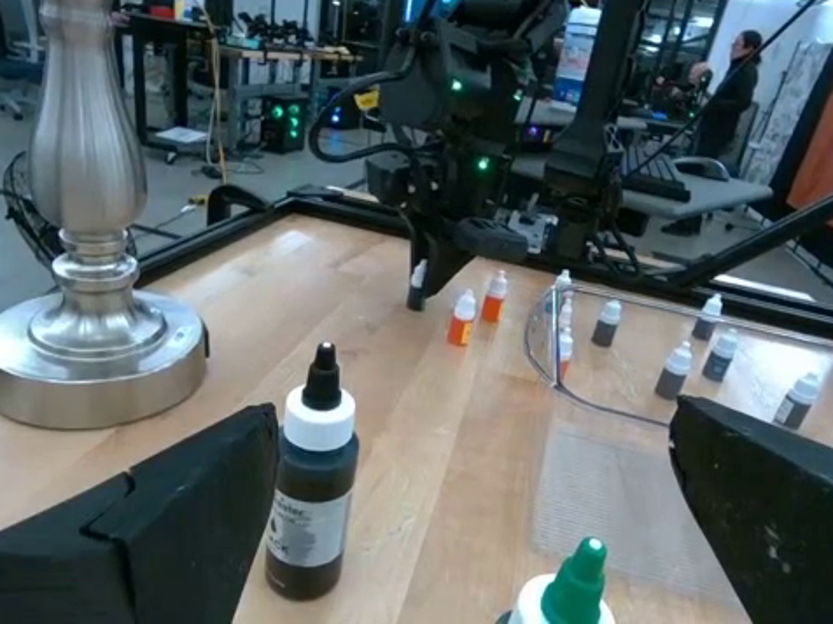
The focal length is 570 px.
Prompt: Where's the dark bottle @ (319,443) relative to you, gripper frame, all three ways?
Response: Left: 49 mm / down: 66 mm / forward: 92 mm

